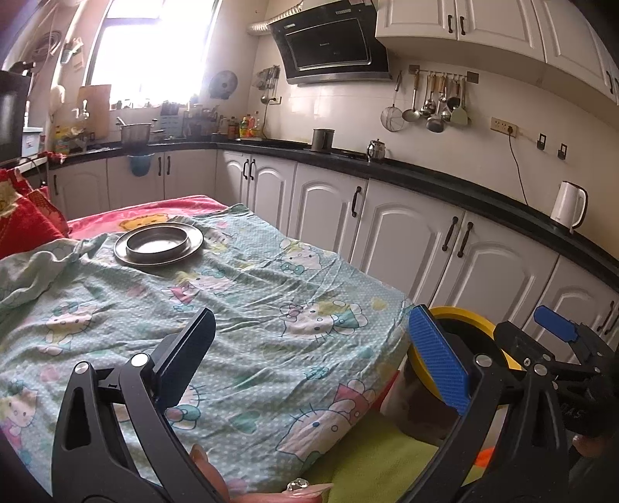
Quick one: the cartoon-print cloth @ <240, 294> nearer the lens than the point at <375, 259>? Yes
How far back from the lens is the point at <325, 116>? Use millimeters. Somewhere near 1570 millimeters.
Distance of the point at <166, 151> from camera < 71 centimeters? No
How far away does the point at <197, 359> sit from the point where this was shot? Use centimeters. Looks like 8.0 centimeters.
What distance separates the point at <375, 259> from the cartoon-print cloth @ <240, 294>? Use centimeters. Somewhere around 71.3 centimeters.
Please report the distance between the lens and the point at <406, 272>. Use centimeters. The depth is 87.2 centimeters.
